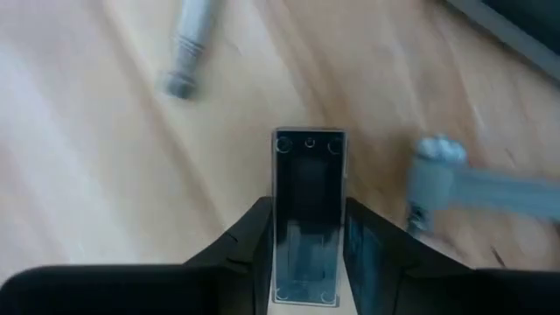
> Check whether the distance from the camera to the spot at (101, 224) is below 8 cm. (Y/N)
N
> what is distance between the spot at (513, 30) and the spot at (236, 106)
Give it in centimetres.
9.3 cm
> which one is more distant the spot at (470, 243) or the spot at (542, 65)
the spot at (470, 243)
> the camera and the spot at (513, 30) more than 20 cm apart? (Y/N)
N
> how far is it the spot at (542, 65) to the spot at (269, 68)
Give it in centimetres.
8.9 cm
